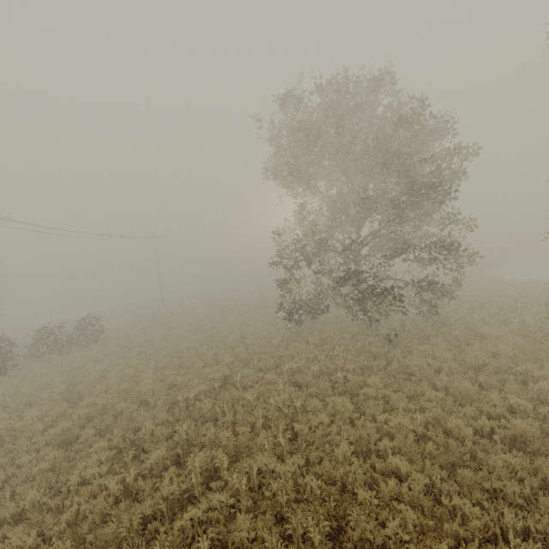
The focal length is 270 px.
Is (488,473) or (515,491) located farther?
(488,473)

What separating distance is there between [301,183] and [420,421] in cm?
1231

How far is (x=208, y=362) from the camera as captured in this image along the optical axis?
1479 cm

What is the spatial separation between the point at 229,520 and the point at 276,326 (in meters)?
14.8

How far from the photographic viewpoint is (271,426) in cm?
901

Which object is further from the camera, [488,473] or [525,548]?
[488,473]

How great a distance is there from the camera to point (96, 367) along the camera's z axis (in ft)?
53.8

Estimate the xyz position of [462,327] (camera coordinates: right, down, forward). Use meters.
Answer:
(10.22, 2.86, 14.91)

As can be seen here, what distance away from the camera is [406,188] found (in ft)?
39.6

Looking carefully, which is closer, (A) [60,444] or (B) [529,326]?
(A) [60,444]

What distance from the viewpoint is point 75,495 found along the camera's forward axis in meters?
6.93

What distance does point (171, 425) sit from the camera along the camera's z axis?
9406 millimetres

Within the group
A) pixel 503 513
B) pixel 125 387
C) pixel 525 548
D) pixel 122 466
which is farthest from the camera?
pixel 125 387

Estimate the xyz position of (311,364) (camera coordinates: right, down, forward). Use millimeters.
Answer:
(1655, 4013, 12172)

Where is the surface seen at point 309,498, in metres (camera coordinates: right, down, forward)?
(0.74, 4.80, 5.87)

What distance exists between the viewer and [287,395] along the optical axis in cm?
983

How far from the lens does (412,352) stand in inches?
522

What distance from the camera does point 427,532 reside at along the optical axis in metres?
5.11

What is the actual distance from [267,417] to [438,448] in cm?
503

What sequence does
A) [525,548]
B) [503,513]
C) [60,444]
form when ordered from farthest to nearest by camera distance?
[60,444] → [503,513] → [525,548]

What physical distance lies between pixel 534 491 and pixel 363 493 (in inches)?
129
